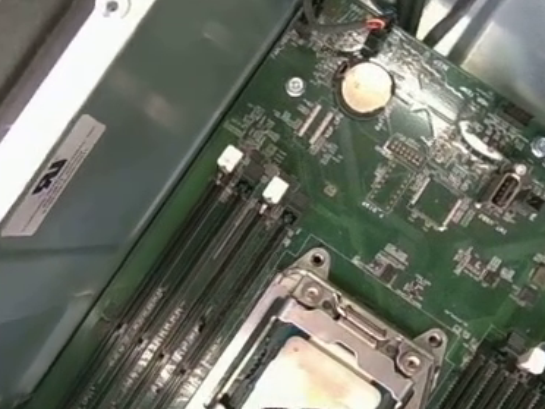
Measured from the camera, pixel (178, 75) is 16 centimetres away.
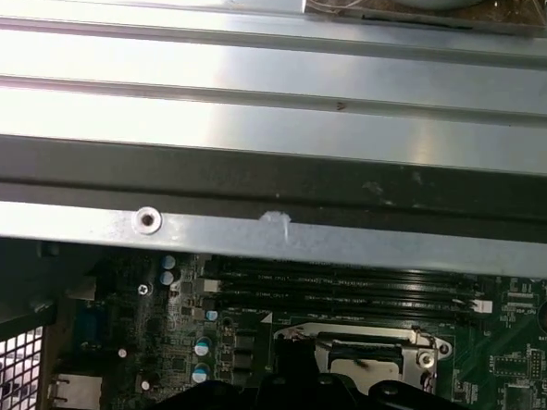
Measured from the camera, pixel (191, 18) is 25 centimetres away.
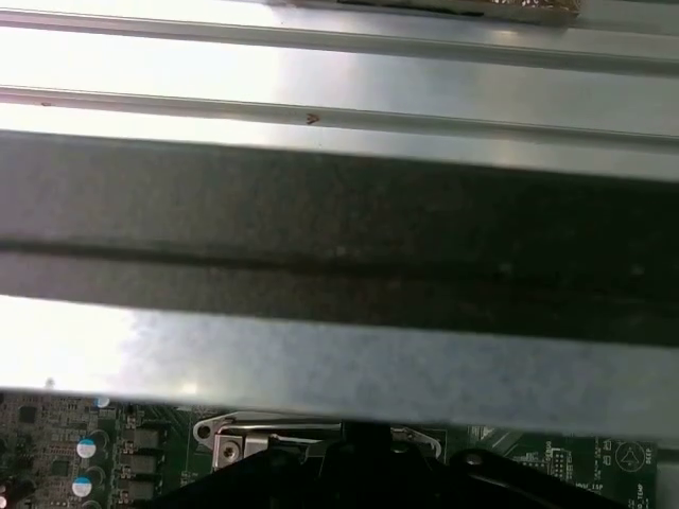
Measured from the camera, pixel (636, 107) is 21 centimetres away.
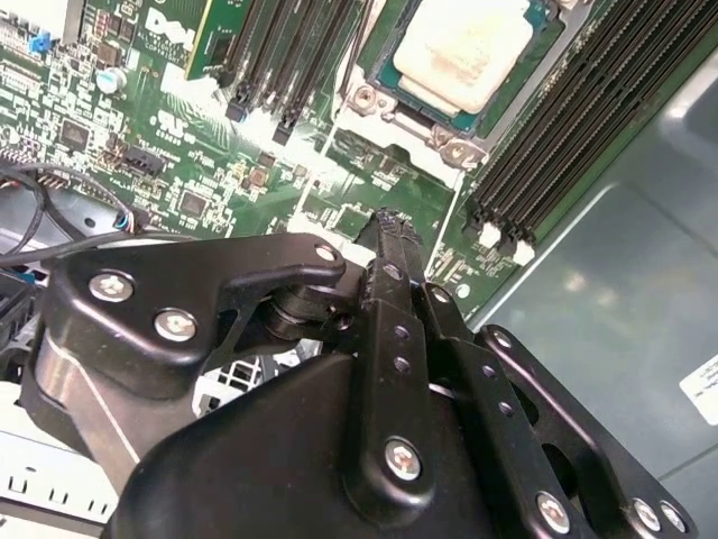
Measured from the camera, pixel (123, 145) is 20 centimetres away.
